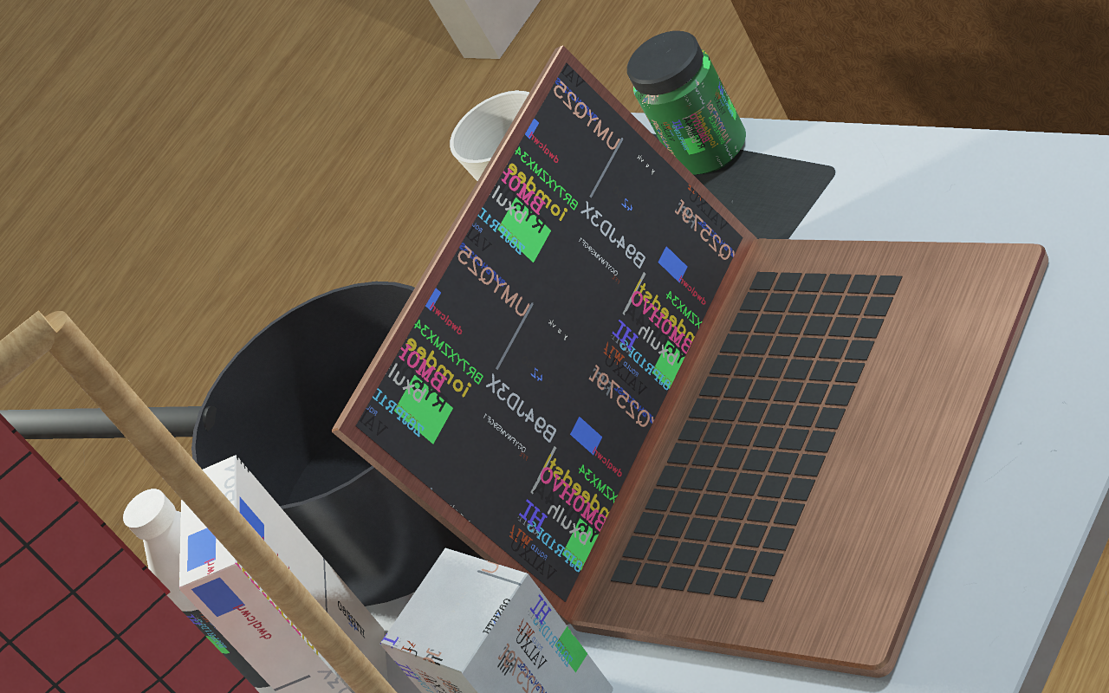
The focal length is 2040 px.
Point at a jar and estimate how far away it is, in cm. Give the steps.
Position in the image: (686, 101)
Endpoints: (652, 37), (719, 168)
Apparent size = sqrt((719 - 652)**2 + (168 - 37)**2) = 147 px
Actual size ~ 11.0 cm
Depth = focal length * actual size / apparent size = 2040 * 11.0 / 147 = 152.7 cm
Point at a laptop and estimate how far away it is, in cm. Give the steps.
Position in the image: (688, 396)
Endpoints: (422, 276), (957, 499)
Apparent size = sqrt((957 - 422)**2 + (499 - 276)**2) = 580 px
Actual size ~ 35.4 cm
Depth = focal length * actual size / apparent size = 2040 * 35.4 / 580 = 124.5 cm
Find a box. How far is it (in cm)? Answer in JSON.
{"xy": [487, 634], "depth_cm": 115.7}
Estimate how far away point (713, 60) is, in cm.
307.4
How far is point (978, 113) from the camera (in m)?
1.872
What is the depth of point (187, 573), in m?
1.195
